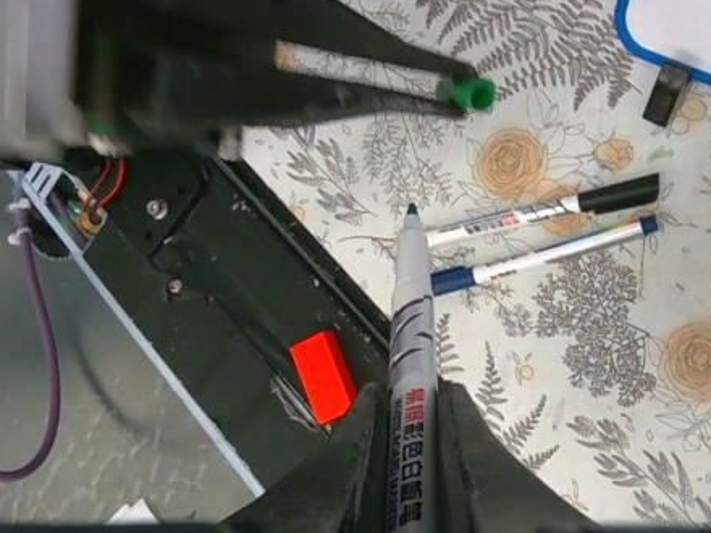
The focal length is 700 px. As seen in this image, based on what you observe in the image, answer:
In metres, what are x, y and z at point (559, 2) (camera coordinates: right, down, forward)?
(0.113, -0.145, 0.384)

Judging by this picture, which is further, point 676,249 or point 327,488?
point 676,249

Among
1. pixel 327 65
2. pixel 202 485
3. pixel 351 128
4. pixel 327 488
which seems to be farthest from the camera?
pixel 202 485

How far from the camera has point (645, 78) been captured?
0.359m

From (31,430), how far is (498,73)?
1.406 ft

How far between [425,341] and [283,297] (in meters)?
0.307

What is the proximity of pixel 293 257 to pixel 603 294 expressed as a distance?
192 millimetres

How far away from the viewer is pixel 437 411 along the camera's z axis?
0.117m

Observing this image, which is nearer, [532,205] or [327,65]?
[327,65]

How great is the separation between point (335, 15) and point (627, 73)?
0.202 meters

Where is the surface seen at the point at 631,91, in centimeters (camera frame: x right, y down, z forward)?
(14.5, -9.2, 36.2)

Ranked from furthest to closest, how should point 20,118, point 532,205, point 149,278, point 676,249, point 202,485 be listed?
point 149,278
point 202,485
point 532,205
point 676,249
point 20,118

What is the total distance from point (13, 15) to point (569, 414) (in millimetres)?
311

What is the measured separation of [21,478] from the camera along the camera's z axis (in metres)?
0.545

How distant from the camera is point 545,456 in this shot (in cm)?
36.8

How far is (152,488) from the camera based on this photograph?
1.598 feet

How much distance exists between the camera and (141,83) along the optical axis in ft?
0.654

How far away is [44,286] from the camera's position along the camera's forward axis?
550 mm

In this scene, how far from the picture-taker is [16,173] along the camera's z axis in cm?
57.1

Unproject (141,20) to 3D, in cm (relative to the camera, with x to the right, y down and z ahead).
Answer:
(-5.7, -6.6, 19.8)

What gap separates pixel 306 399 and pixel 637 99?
10.14 inches

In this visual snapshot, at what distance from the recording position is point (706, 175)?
13.47 inches

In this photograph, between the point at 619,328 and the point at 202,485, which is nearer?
the point at 619,328
